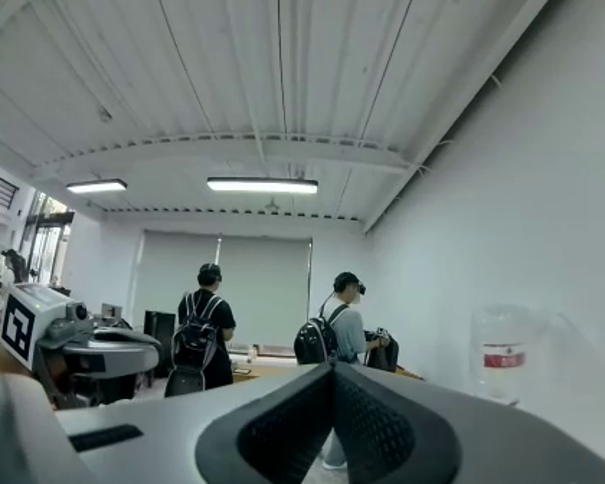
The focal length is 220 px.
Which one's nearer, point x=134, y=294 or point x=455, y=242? Point x=455, y=242.
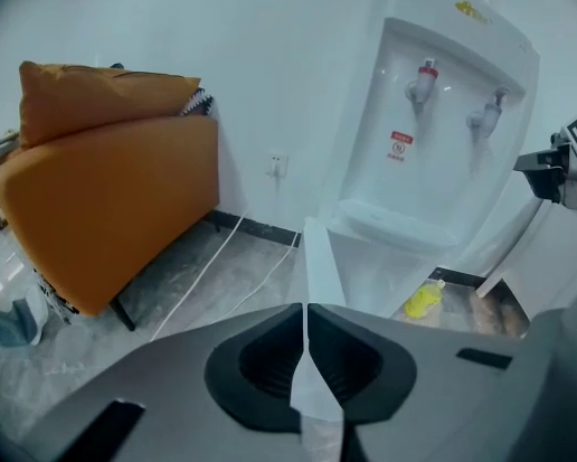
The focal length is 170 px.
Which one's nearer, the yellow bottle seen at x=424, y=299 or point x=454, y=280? The yellow bottle seen at x=424, y=299.
